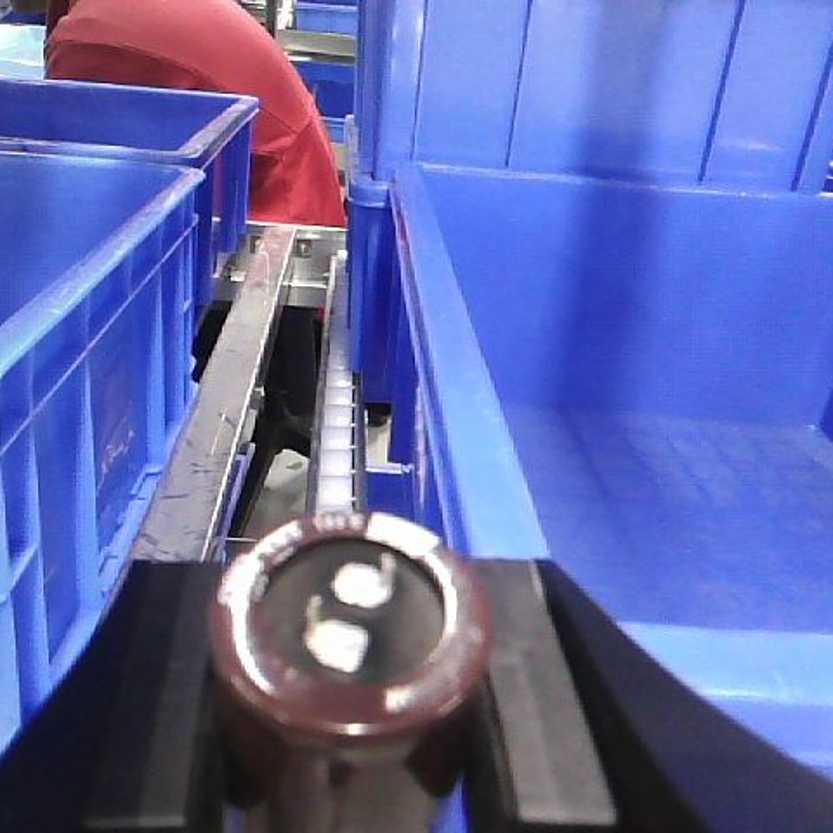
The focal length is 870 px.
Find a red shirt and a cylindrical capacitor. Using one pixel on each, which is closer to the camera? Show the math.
Red shirt: at (184, 44), depth ≈ 117.1 cm
Cylindrical capacitor: at (349, 634), depth ≈ 8.7 cm
Compare the depths: 8.7 < 117.1
Closer: cylindrical capacitor
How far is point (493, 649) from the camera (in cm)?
9.3
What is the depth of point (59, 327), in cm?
30.2
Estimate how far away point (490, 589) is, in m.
0.103
